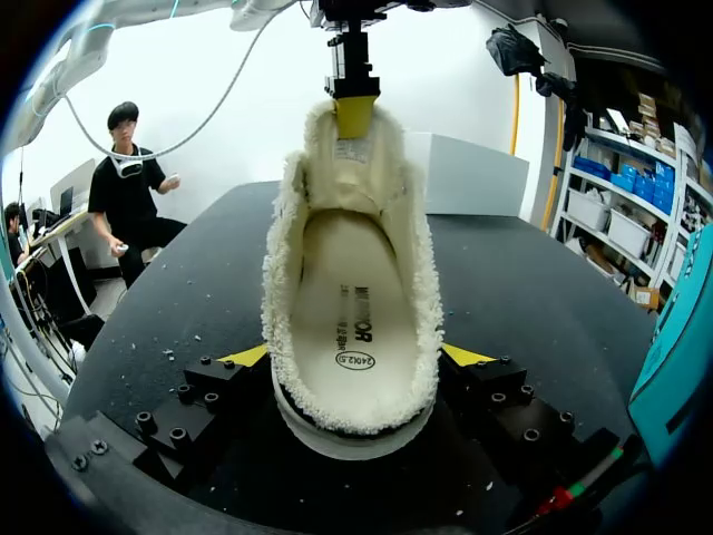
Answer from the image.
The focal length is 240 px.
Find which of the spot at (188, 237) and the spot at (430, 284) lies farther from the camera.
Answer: The spot at (188, 237)
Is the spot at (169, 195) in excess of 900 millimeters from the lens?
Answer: Yes
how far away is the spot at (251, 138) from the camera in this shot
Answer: 1173 millimeters
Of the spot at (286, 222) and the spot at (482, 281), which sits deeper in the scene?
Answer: The spot at (482, 281)
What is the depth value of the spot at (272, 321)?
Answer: 86 millimeters
